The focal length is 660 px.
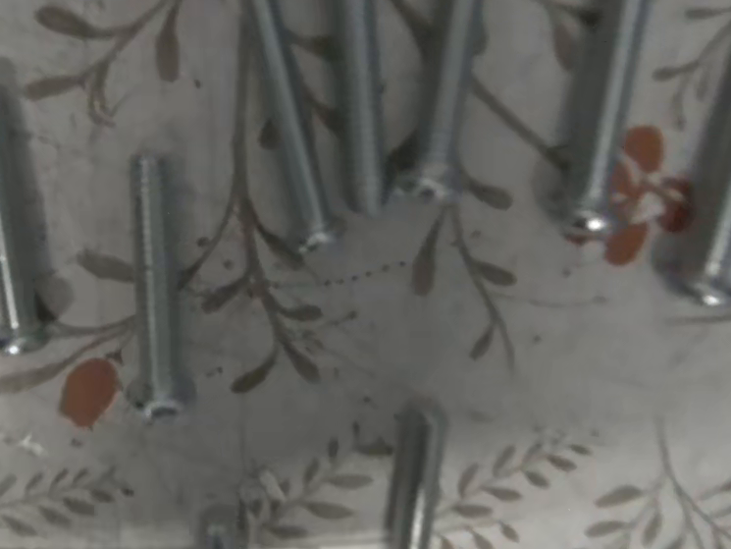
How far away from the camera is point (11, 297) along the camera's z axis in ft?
0.270

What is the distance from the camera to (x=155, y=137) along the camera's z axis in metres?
0.082

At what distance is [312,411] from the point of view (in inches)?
4.02

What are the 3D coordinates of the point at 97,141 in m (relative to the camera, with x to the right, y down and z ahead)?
(-0.035, -0.016, 0.080)

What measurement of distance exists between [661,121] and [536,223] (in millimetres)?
20

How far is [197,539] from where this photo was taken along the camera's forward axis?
105mm

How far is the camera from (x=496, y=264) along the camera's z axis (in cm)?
10.1

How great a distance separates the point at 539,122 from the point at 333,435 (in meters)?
0.052

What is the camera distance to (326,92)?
86mm

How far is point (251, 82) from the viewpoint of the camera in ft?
0.273

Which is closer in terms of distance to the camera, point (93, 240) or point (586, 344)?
point (93, 240)

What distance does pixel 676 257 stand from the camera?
0.356ft

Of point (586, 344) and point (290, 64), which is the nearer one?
point (290, 64)

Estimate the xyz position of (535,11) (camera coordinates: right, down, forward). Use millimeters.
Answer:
(21, -32, 90)

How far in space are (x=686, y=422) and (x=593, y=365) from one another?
20 mm

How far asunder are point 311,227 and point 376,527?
0.169ft

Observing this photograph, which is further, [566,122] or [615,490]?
[615,490]

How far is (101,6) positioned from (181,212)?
0.026 m

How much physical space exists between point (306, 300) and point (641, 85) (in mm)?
52

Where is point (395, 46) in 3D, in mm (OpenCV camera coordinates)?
(3, -27, 87)

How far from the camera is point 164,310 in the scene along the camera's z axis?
8.9 cm
